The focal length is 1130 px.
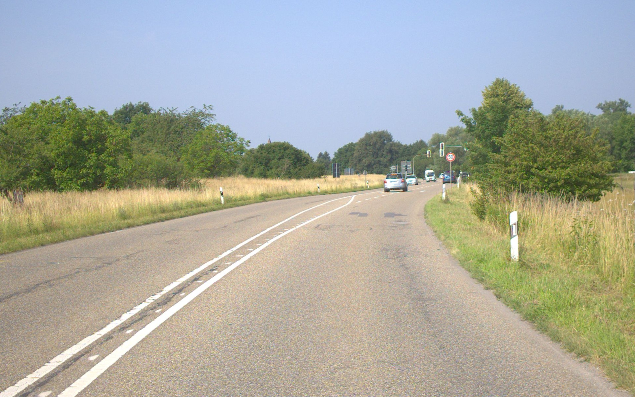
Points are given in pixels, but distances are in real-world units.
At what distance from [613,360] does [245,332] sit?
382 cm

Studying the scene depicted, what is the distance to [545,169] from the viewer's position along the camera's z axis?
36443mm

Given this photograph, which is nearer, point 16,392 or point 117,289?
point 16,392

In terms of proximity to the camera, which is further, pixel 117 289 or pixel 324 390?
pixel 117 289

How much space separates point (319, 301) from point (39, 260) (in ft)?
25.7

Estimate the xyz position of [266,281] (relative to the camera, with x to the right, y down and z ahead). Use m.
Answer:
(-0.75, 1.30, 17.09)

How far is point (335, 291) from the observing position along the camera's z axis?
51.7 ft

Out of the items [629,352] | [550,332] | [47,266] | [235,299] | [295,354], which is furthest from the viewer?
[47,266]

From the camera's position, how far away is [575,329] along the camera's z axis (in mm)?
11148

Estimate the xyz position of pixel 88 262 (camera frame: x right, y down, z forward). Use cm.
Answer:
(-404, 120, 2018)

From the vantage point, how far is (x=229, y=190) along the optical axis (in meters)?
56.0

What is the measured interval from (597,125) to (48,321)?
28257 millimetres

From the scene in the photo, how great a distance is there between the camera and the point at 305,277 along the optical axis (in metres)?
17.8

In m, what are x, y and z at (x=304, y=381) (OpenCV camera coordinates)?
(-0.09, 1.43, 8.74)

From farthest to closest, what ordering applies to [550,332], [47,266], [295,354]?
[47,266]
[550,332]
[295,354]

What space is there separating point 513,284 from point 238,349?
19.9 ft

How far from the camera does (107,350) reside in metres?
10.2

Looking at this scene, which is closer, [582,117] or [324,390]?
[324,390]

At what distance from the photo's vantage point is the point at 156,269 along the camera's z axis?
18753 mm

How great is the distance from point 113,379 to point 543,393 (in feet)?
10.6

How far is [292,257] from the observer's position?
72.3ft

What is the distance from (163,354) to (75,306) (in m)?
3.81

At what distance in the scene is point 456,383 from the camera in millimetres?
8847
